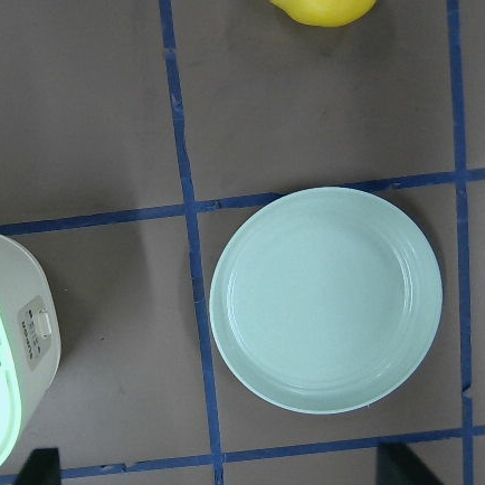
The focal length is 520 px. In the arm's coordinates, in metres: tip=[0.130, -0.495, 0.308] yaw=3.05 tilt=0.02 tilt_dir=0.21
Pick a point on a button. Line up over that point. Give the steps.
Button: at (45, 324)
Spot straight below the gripper: (199, 297)
Gap right in the image ≈ -0.118 m
Gap up in the image ≈ -0.005 m
Image right, in the arm's axes = (cos(yaw), sin(yaw)) = (cos(3.05), sin(3.05)) = (-0.996, 0.091)
Image up, in the arm's axes = (-sin(yaw), cos(yaw)) = (-0.091, -0.996)
Move = gap right * image right + gap up * image up = -0.118 * (-0.996, 0.091) + (-0.005) * (-0.091, -0.996) = (0.118, -0.006) m
Goal = tip + move = (0.130, -0.495) + (0.118, -0.006) = (0.248, -0.501) m
Length of the move = sqrt(0.118^2 + (-0.006)^2) = 0.118 m
Lined up before moving (within 0.02 m)? 0.118 >= 0.02, so no
